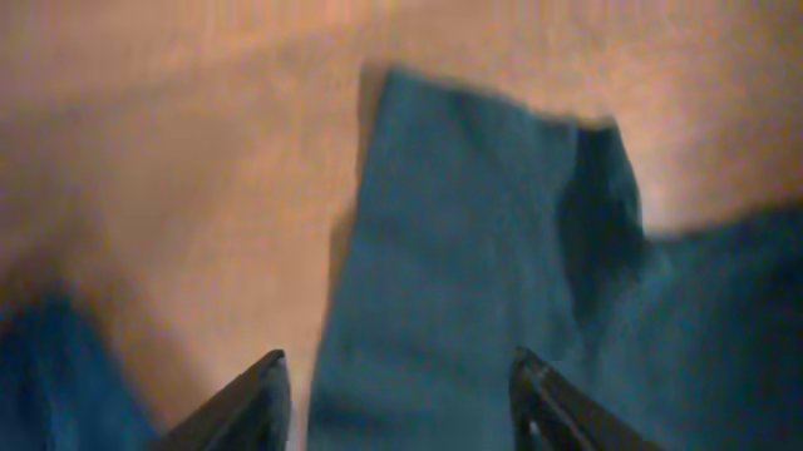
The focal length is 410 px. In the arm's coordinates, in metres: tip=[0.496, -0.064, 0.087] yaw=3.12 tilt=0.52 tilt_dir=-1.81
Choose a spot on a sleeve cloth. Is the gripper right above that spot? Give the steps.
Sleeve cloth: pixel (464, 251)
Where the gripper would land: (375, 309)
Gap right in the picture ≈ 0.041 m
Gap up in the picture ≈ 0.027 m
Picture right, in the arm's axes = (cos(yaw), sin(yaw)) = (cos(3.12), sin(3.12)) = (-1.000, 0.022)
Picture up, in the arm's axes = (-sin(yaw), cos(yaw)) = (-0.022, -1.000)
Move = gap right × picture right + gap up × picture up = 0.041 × (-1.000, 0.022) + 0.027 × (-0.022, -1.000) = (-0.042, -0.026) m
Goal = tip + move = (0.496, -0.064) + (-0.042, -0.026) = (0.454, -0.090) m
Length of the move = √((-0.042)² + (-0.026)²) = 0.049 m
Lined up (within 0.02 m)? 0.049 ≥ 0.02, so no
